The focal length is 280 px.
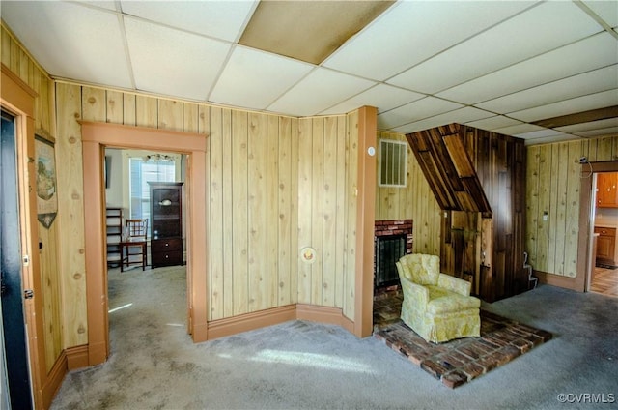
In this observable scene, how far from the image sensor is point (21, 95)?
67.9 inches

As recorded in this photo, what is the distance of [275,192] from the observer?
10.9ft

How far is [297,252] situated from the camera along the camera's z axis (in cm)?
351

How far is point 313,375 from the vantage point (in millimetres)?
2402

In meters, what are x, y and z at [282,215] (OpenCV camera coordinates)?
(-0.33, 0.12, 3.38)

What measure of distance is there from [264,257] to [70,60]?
94.9 inches

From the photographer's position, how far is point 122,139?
8.30 ft

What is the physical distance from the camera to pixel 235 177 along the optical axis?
10.1 feet

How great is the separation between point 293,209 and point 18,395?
8.65 feet

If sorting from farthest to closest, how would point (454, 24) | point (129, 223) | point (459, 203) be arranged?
1. point (129, 223)
2. point (459, 203)
3. point (454, 24)

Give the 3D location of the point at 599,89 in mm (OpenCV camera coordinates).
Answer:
(2493, -992, 2371)

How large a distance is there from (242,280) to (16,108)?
91.4 inches

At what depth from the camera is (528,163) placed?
5086 mm

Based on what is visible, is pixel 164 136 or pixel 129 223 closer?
pixel 164 136

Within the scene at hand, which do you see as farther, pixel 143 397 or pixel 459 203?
pixel 459 203

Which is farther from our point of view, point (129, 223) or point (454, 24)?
point (129, 223)

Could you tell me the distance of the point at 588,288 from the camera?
14.8ft

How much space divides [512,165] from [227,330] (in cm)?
474

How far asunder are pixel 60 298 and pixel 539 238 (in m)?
6.80

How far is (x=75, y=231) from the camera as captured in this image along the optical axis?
2436 mm

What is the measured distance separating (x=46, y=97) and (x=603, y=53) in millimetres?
4019

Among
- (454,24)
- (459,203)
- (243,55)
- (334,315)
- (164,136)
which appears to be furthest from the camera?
(459,203)

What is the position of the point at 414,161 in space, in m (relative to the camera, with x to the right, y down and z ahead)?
(1.68, -0.70, 4.38)
